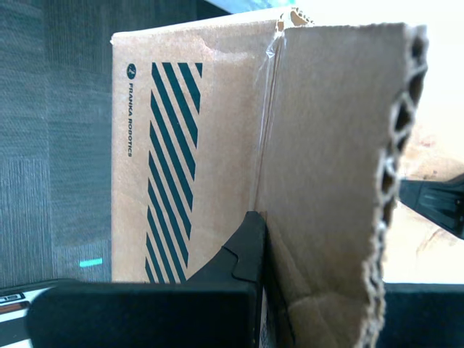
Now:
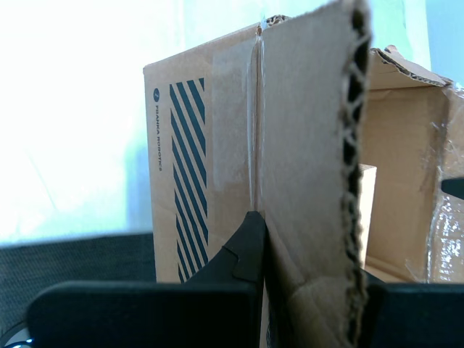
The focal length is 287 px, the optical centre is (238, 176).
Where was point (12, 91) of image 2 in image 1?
out of view
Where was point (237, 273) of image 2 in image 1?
on the gripper
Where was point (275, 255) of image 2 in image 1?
on the gripper
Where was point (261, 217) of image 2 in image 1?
on the gripper
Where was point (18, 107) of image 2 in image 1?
out of view
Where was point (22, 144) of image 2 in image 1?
out of view
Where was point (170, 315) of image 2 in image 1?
on the gripper
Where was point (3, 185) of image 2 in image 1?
out of view
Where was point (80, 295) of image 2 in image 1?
on the gripper
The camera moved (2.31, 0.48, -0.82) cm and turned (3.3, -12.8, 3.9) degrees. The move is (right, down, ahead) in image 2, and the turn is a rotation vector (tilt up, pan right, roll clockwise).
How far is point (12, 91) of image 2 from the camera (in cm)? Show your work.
Same point in image 1: out of view, so can't triangulate
Depth ≈ 18.5 cm
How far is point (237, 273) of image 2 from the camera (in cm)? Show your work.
Same point in image 1: it moves with the camera, so can't triangulate
Depth ≈ 6.1 cm
